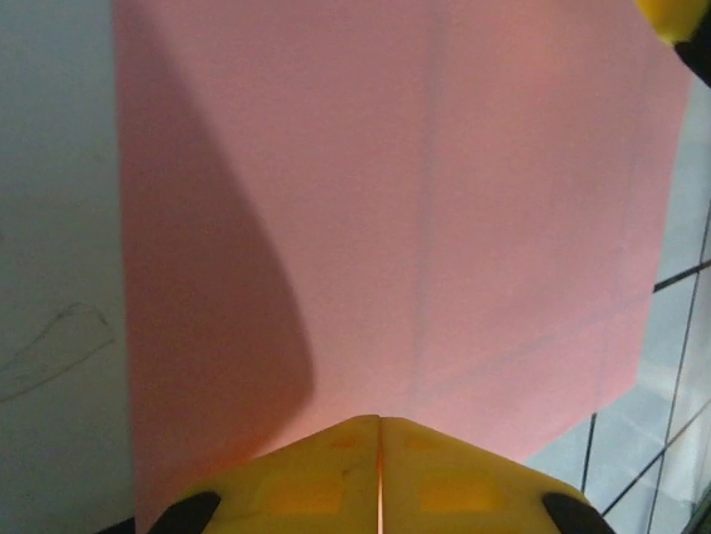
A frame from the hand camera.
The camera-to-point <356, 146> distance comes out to 85 millimetres.
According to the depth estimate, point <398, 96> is 89 millimetres from the camera.
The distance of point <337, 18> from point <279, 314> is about 48 millimetres.
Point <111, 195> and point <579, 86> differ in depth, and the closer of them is point <111, 195>.
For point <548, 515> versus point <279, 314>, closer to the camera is point <548, 515>.
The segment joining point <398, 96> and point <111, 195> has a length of 51 millimetres.
